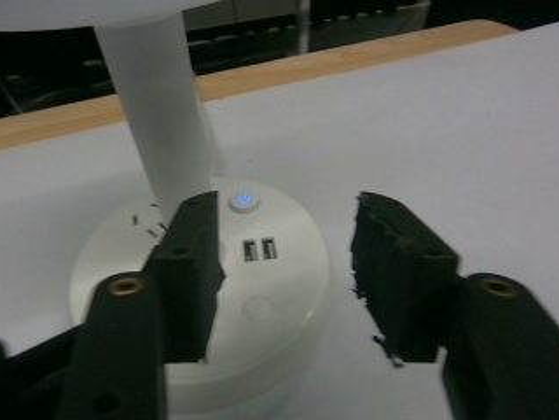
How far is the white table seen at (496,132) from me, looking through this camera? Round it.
11 inches
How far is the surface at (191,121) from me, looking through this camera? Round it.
5 inches
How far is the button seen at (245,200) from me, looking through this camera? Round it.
8 inches
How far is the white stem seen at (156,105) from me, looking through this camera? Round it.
4 inches
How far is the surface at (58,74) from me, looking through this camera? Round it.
61 inches
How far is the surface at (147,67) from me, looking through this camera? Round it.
4 inches
